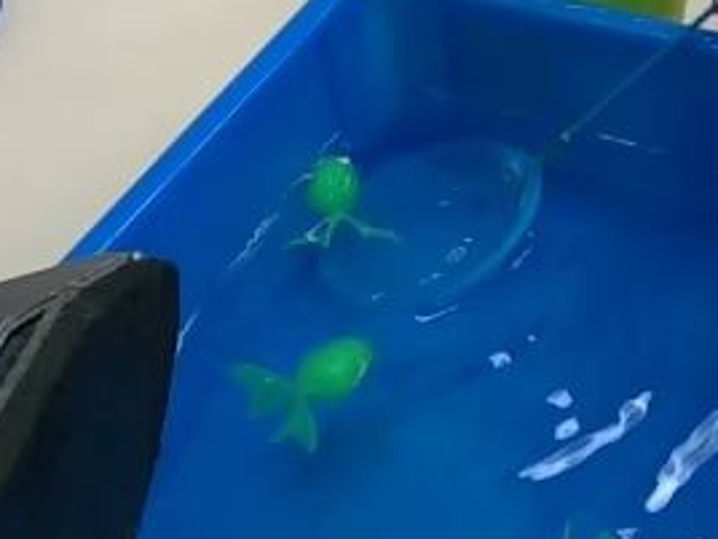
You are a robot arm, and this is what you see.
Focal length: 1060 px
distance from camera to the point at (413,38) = 31 centimeters
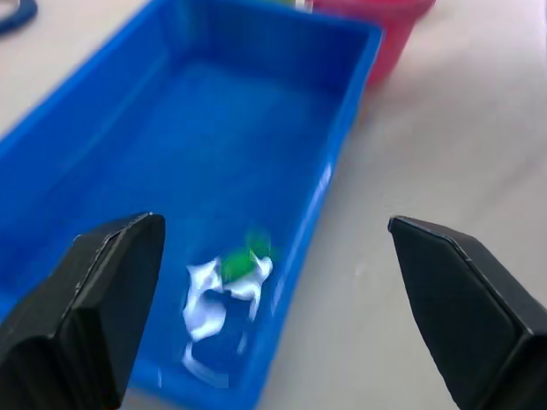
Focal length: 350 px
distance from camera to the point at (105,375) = 6 centimeters
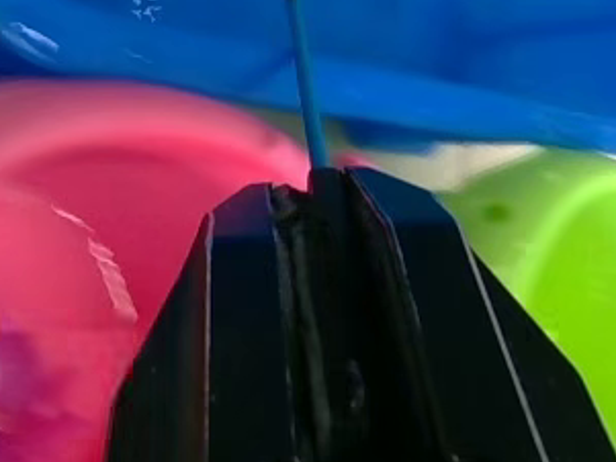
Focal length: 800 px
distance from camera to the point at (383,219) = 7 centimeters
